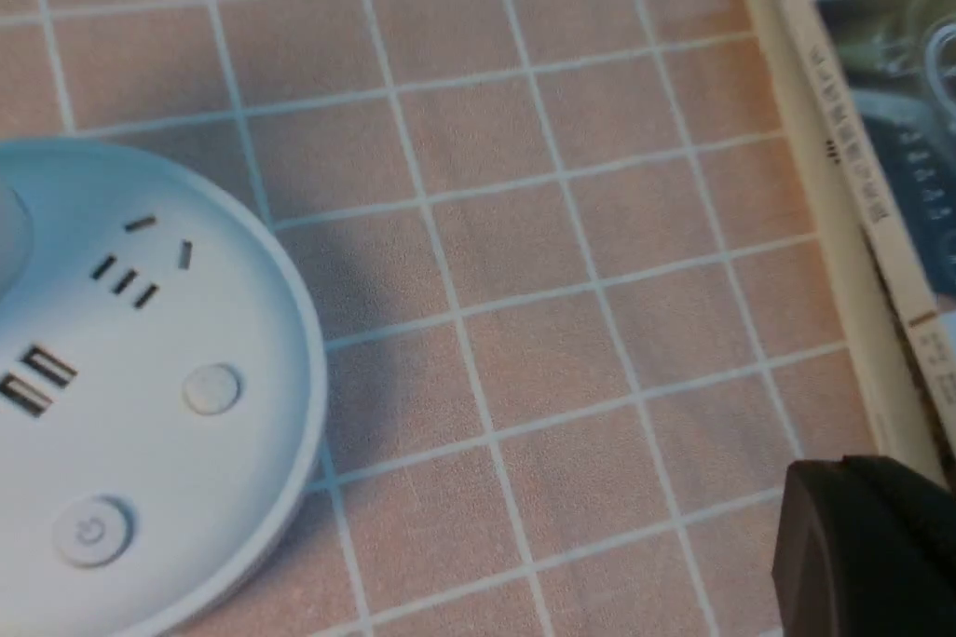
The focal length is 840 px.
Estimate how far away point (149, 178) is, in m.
0.198
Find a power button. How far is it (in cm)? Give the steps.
Location: (91, 530)
Edges: (75, 503), (108, 561)
Size in the image = sqrt((108 - 75)^2 + (561 - 503)^2) = 67 px
Actual size ≈ 1.4 cm
Distance = focal length * actual size / size in the image = 840 * 1.4 / 67 = 17.6 cm
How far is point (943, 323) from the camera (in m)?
0.228
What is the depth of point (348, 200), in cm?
24.0
